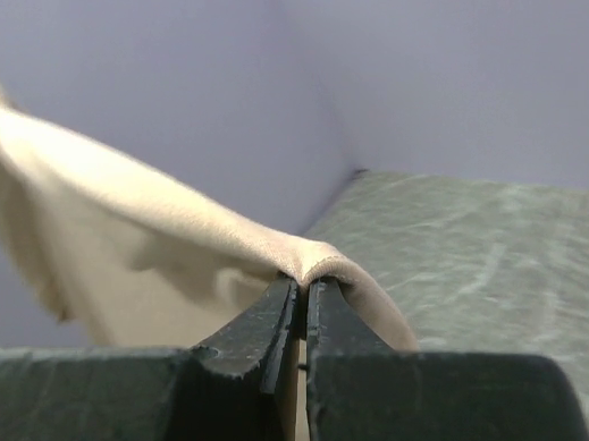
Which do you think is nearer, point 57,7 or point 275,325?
point 275,325

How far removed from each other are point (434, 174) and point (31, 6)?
2.786ft

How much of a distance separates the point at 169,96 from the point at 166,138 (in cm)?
8.3

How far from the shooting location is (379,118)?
1.050 meters

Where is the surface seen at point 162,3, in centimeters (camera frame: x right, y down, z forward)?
(-25.4, -41.9, 86.9)

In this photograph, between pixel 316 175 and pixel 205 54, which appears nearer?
pixel 205 54

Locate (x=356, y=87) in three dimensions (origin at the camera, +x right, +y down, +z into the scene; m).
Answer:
(0.146, -0.310, 1.032)

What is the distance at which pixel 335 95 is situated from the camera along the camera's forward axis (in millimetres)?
1107

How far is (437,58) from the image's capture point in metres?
0.821

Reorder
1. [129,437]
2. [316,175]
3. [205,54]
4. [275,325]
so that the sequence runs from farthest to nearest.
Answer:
[316,175], [205,54], [275,325], [129,437]

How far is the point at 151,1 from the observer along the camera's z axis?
0.856 meters

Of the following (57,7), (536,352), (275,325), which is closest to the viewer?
(275,325)

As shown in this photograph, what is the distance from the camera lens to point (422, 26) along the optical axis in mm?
795

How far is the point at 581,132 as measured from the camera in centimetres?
72.0

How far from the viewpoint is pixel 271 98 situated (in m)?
1.051

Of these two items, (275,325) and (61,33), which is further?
(61,33)

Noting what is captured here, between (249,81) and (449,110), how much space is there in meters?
0.444

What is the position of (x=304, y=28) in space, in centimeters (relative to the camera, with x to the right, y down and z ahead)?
(2.4, -43.8, 101.3)

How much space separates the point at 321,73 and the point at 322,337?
3.514ft

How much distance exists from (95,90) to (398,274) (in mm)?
656

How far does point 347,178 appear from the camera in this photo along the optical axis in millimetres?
1238

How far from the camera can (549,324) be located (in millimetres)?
630

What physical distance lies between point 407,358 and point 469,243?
853mm
